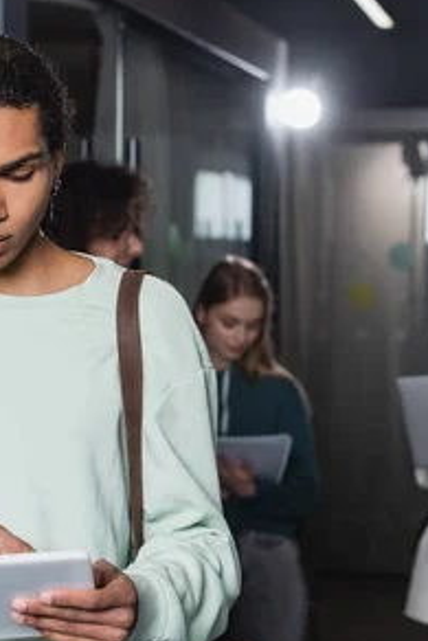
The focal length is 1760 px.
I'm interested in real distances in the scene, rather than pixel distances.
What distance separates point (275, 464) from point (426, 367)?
5.52 meters

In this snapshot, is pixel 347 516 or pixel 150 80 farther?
pixel 347 516

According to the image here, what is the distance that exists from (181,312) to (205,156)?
474 centimetres

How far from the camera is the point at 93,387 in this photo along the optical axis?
1.78 metres

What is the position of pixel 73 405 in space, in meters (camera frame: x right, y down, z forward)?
(-0.14, 0.09, 1.77)

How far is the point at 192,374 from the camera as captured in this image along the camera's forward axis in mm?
1840

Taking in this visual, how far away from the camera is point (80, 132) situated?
5.22 meters

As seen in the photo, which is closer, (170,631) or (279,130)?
(170,631)

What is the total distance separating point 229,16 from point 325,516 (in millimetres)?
3830

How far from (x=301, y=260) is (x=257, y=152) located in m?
2.36

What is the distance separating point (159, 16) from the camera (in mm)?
5568

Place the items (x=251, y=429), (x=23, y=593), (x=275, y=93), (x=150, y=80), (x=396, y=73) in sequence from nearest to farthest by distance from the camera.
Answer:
(x=23, y=593) → (x=251, y=429) → (x=150, y=80) → (x=275, y=93) → (x=396, y=73)

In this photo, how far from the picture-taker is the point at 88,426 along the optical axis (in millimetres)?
1773

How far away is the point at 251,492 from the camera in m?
4.16

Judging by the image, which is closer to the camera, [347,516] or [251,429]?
[251,429]

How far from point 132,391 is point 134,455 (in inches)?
2.6

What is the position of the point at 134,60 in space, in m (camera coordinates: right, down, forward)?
(-0.25, -0.82, 5.56)

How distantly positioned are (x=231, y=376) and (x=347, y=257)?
5.16 meters

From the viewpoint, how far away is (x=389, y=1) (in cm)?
943

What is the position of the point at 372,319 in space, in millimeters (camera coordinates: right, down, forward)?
(870, -6, 9715)

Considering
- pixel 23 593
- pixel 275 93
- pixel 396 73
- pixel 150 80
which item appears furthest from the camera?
pixel 396 73

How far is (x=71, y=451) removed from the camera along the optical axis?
5.78ft

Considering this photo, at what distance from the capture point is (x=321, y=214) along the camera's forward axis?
383 inches
